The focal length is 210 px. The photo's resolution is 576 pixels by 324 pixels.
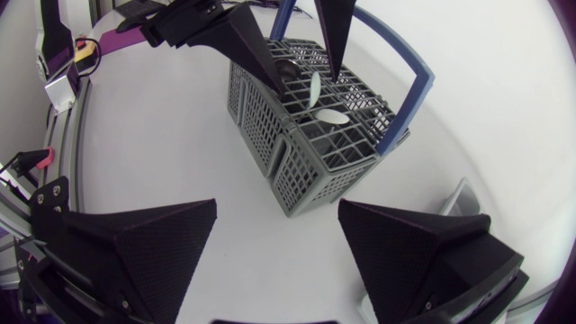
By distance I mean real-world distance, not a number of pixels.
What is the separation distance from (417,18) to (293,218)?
71.9 centimetres

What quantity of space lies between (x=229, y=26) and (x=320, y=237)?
0.24 meters

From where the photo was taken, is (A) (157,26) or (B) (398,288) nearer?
(B) (398,288)

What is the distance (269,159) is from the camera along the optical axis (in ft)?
0.79

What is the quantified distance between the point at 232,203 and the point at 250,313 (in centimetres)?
13.5

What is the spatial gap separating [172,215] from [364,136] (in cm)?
17.1

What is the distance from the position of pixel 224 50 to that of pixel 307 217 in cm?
21.5

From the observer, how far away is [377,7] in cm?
55.7

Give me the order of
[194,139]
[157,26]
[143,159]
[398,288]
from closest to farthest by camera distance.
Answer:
[398,288], [157,26], [143,159], [194,139]

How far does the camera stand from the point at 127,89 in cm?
31.5

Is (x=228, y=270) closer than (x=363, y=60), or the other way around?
(x=228, y=270)

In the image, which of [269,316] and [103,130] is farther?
[103,130]

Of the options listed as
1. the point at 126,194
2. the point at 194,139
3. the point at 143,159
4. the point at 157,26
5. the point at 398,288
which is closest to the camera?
the point at 398,288

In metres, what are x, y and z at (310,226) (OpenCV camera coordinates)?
(0.038, 0.095, 0.246)

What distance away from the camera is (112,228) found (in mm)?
37

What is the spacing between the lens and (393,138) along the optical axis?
0.16 m

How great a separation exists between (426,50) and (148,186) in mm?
803

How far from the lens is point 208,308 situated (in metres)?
0.16

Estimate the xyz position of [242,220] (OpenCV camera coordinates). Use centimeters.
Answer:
(-4.4, 8.3, 23.3)

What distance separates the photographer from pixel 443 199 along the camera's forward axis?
1.075ft

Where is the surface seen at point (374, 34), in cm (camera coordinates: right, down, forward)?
(36.2, -44.6, 62.6)

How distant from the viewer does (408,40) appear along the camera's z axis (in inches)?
20.73

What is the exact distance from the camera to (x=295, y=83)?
206 mm
